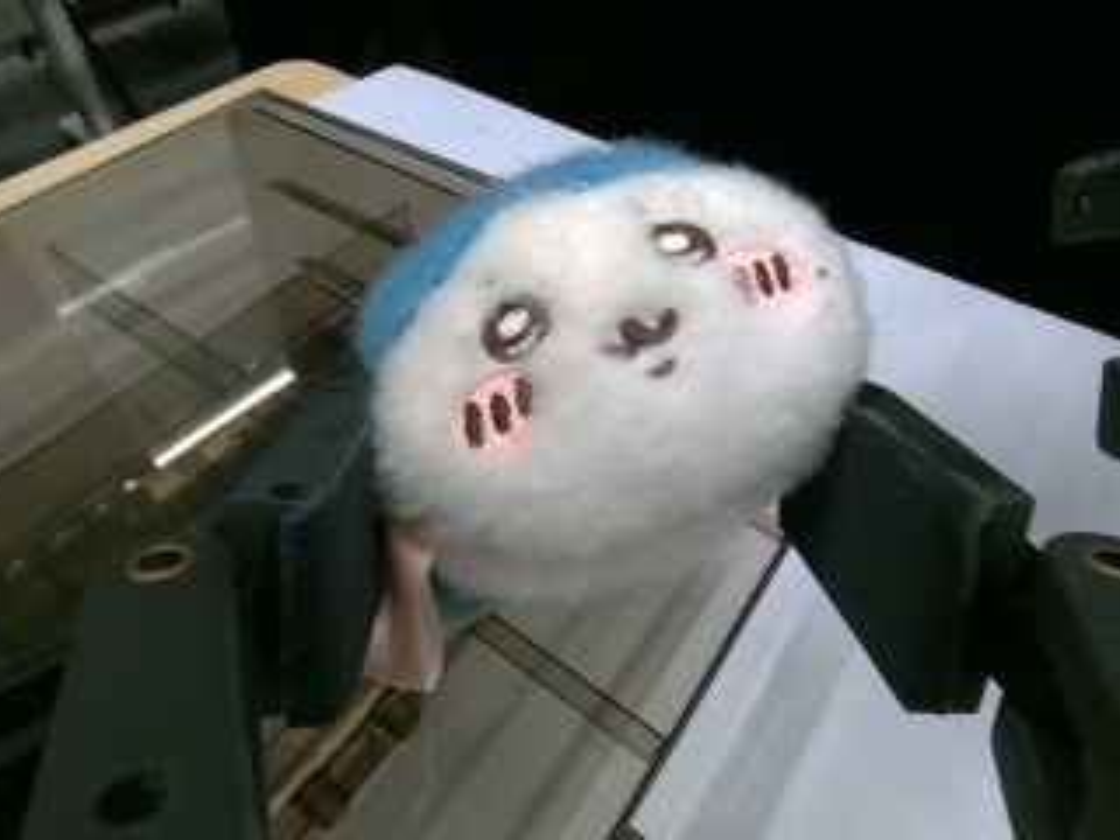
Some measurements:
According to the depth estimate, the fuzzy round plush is 0.083 m from the camera.
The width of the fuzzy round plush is 0.060 m.
